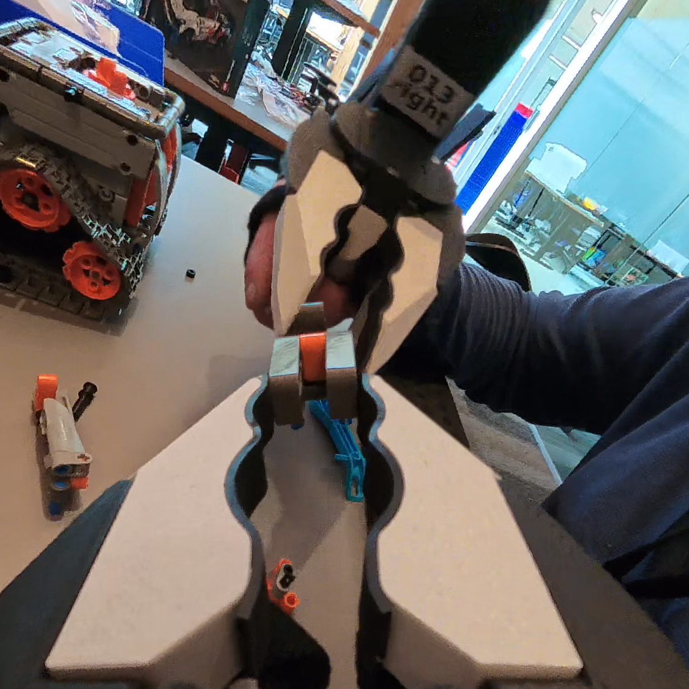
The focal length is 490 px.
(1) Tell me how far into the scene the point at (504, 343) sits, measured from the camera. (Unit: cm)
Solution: Estimated at 47.6 centimetres.
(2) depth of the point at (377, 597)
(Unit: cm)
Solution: 6.6 centimetres.
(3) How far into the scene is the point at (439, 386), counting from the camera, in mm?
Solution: Roughly 462 millimetres.
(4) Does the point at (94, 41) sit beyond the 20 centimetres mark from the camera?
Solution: Yes
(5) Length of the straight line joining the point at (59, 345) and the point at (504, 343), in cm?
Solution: Best guess: 36.9 centimetres.
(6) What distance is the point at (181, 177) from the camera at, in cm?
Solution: I'd say 59.4 centimetres.
